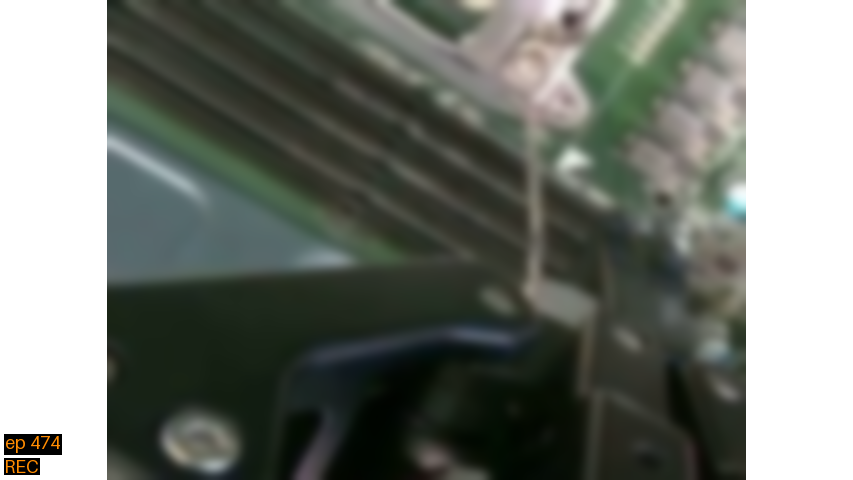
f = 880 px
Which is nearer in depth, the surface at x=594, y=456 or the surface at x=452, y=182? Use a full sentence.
Checking the surface at x=594, y=456 against the surface at x=452, y=182, the one with less depth is the surface at x=594, y=456.
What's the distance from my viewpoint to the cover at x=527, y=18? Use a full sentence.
Seen from the camera, the cover at x=527, y=18 lies at a depth of 18.8 cm.
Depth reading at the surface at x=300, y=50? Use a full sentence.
The depth of the surface at x=300, y=50 is 20.6 cm.
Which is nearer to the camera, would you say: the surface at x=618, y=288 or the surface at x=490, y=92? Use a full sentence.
Checking the surface at x=618, y=288 against the surface at x=490, y=92, the one with less depth is the surface at x=618, y=288.
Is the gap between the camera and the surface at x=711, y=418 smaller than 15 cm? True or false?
true
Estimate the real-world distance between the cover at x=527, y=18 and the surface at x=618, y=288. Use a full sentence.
Measured in 3D, the distance from the cover at x=527, y=18 to the surface at x=618, y=288 is 7.7 cm.
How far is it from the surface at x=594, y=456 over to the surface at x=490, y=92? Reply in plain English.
Straight-line distance, the surface at x=594, y=456 to the surface at x=490, y=92: 12.9 cm.
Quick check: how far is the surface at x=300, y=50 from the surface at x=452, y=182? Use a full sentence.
The segment joining the surface at x=300, y=50 and the surface at x=452, y=182 has a length of 4.5 cm.
